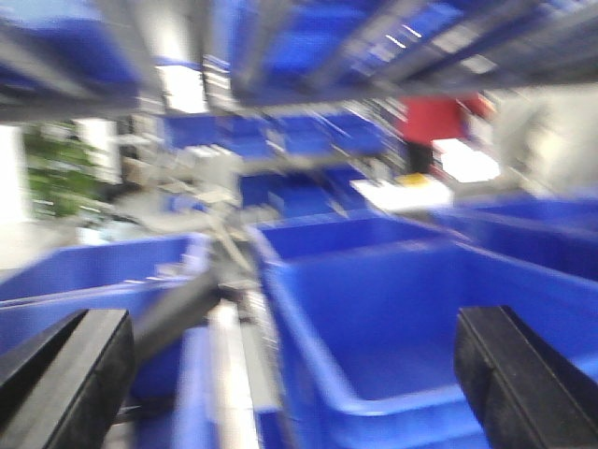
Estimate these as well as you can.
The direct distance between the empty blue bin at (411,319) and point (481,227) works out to 39 centimeters.
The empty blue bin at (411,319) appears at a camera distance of 77 centimeters.
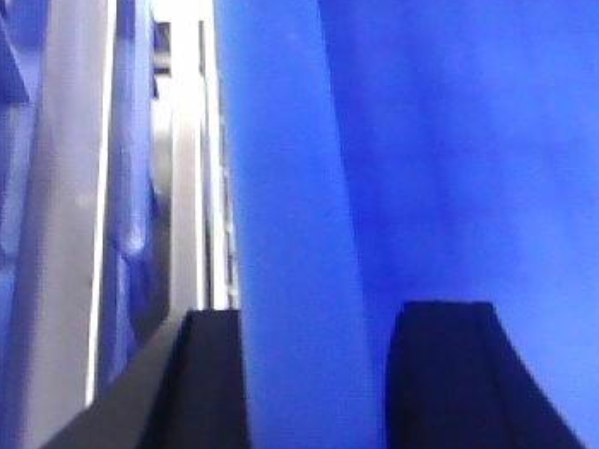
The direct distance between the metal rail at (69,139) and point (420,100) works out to 19 centimeters.
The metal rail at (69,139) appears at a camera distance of 40 centimeters.
